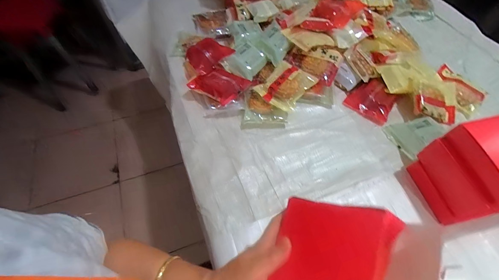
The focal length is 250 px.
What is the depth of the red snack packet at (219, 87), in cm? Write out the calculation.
Endpoints: (186, 85), (251, 83)
True size ~ 16.8 cm
Size in the image = sqrt((251 - 186)**2 + (85 - 83)**2) = 65 px
Distance = focal length * true size / size in the image = 250 * 16.8 / 65 = 64.6 cm
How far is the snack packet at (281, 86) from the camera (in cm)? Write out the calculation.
Endpoints: (299, 69), (268, 103)
True size ~ 11.9 cm
Size in the image = sqrt((299 - 268)**2 + (103 - 69)**2) = 46 px
Distance = focal length * true size / size in the image = 250 * 11.9 / 46 = 64.7 cm
